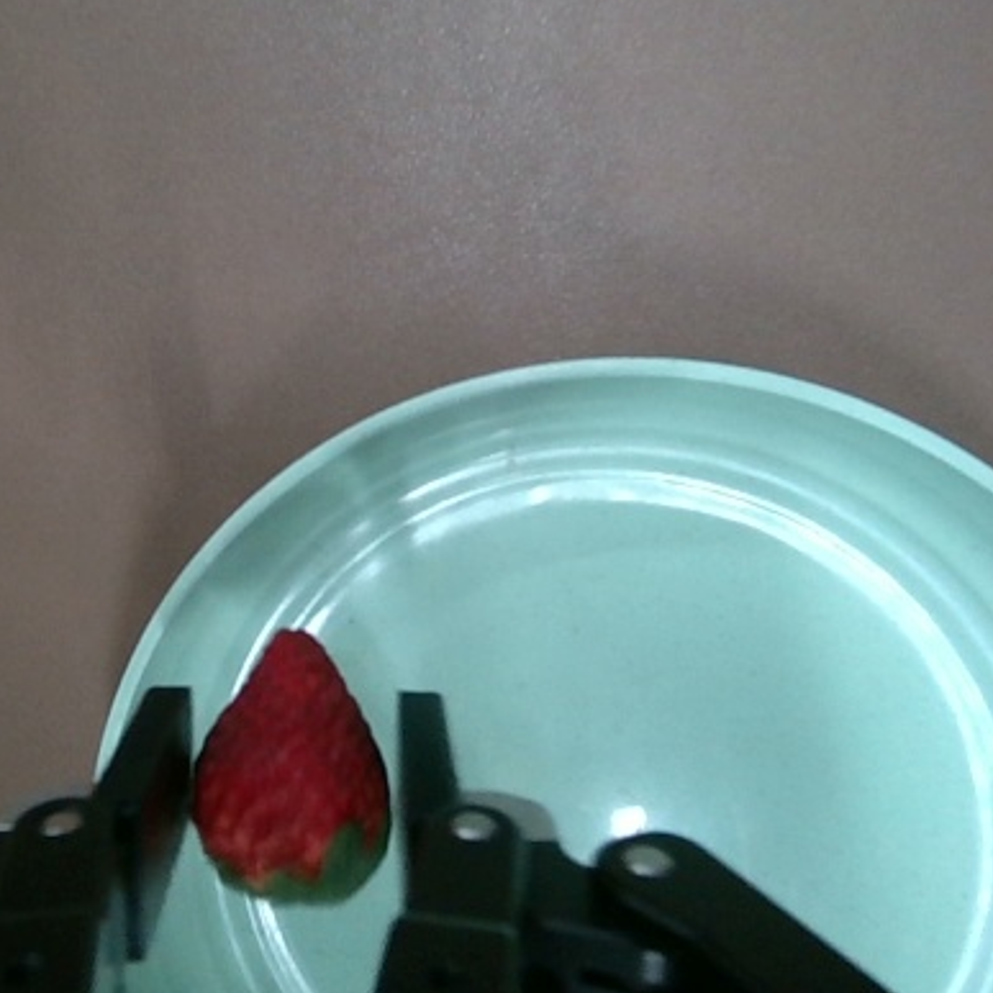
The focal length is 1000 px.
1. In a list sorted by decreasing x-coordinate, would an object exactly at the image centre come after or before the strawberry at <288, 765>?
before
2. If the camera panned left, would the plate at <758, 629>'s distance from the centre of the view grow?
yes
